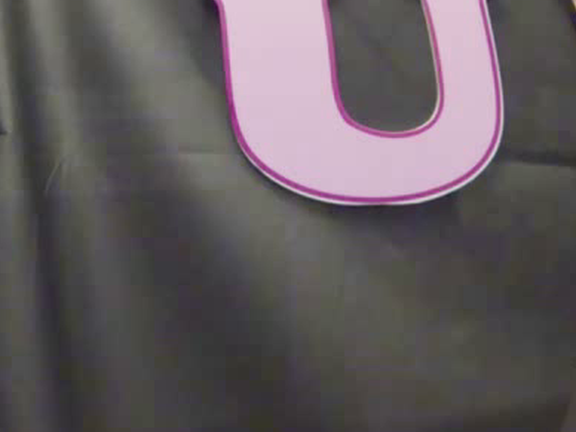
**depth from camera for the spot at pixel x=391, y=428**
0.352 meters

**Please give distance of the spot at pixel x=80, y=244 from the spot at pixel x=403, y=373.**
0.272 meters

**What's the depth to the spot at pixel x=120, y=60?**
0.352 meters

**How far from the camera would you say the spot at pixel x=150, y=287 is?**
0.338 meters

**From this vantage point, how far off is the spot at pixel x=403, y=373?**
0.355 meters

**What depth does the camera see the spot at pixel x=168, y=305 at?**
0.338 meters

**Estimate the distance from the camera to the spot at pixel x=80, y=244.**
0.336 meters

